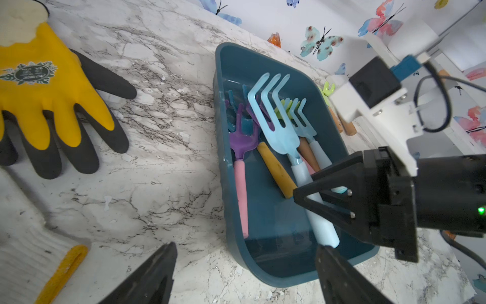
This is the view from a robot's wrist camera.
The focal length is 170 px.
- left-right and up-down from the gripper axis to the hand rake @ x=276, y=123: 0.05 meters to the right, then 0.01 meters up
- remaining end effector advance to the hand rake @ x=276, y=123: 0.19 meters
